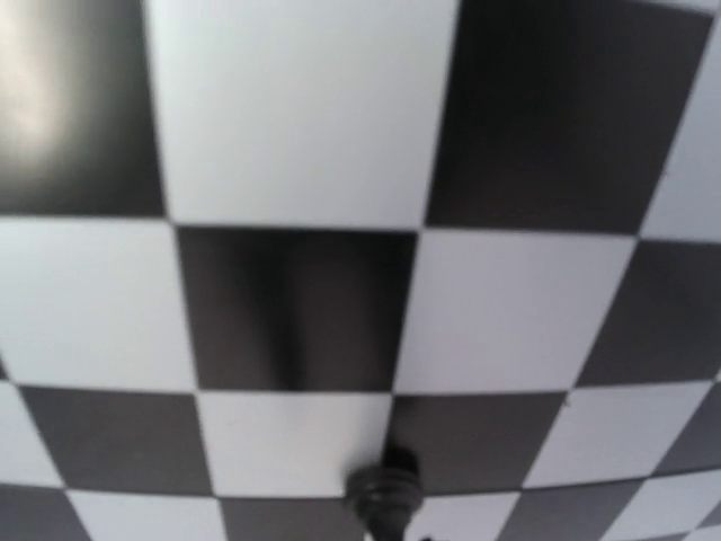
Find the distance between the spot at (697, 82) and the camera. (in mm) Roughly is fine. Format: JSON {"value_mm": 62}
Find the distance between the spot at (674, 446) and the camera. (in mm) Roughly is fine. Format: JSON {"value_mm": 112}
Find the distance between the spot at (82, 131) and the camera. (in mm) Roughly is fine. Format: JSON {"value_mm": 61}
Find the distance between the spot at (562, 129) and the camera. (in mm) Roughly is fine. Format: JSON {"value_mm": 65}
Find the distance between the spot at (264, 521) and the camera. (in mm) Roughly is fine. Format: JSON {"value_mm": 115}
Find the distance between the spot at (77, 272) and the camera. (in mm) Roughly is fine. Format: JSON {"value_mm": 73}
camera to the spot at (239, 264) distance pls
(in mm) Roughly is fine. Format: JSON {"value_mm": 74}
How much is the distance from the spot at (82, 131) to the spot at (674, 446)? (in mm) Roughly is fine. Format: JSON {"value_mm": 124}
